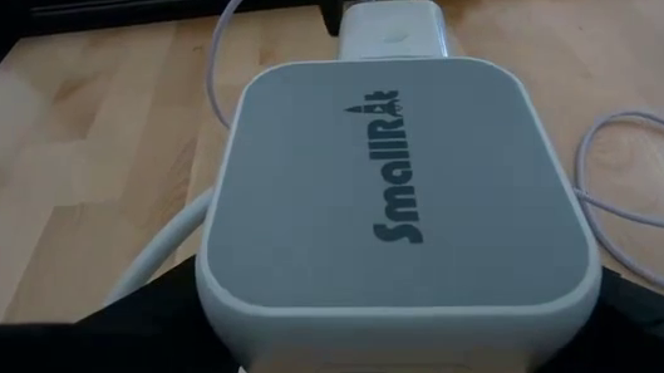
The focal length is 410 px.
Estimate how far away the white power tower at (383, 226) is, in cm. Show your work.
Actual size ≈ 6.0 cm
Opposite edges: (203, 226), (588, 226)
Size in pixels = 588 - 203 = 385 px
Distance = focal length × actual size / size in pixels = 410 × 6.0 / 385 = 6.4 cm
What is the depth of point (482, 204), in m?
0.065
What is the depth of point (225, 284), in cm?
6.0
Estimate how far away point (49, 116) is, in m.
0.318
